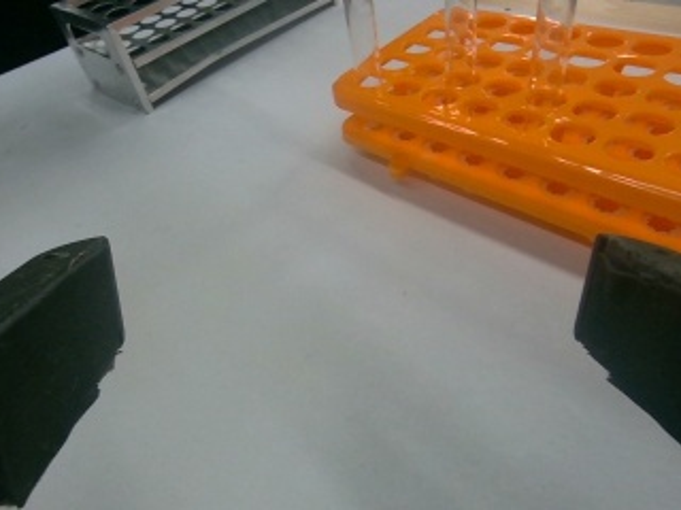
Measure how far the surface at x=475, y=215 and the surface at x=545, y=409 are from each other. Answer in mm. 108
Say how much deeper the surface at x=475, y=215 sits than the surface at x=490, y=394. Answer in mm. 68
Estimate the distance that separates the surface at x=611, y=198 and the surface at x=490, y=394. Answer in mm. 95
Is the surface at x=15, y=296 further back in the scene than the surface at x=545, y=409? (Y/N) N
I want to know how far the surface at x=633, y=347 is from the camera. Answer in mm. 78
